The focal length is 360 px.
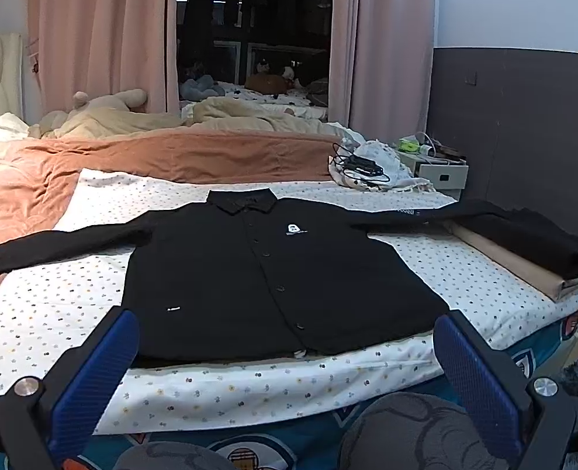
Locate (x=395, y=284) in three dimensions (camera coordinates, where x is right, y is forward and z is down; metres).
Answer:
(0.183, 0.594, 0.087)

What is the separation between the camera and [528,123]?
1477mm

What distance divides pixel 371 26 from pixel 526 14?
91.9 cm

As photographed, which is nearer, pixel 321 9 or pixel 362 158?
pixel 362 158

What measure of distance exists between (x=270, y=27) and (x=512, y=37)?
179.4cm

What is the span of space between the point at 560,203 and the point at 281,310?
1568mm

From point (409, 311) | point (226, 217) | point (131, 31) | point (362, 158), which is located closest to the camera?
point (409, 311)

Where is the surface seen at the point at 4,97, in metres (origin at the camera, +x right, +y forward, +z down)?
(-1.466, 1.307, -0.675)

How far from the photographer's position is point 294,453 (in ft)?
1.397

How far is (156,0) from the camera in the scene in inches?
56.68

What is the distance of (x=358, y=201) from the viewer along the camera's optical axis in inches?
41.89

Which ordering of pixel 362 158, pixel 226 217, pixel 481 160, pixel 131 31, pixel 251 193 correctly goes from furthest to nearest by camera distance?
pixel 481 160 → pixel 131 31 → pixel 362 158 → pixel 251 193 → pixel 226 217

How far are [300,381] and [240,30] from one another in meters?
2.685

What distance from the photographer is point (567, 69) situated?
1165 millimetres

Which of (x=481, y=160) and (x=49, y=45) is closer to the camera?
(x=49, y=45)

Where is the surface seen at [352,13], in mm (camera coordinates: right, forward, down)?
(368, 1714, -1239)

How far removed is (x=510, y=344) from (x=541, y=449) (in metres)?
0.571

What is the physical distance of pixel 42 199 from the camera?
847 mm

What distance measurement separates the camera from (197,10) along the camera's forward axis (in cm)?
193.8

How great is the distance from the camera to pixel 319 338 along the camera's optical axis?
450mm

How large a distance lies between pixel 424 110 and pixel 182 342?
2.208 m

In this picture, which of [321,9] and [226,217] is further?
[321,9]

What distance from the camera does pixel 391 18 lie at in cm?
177.5
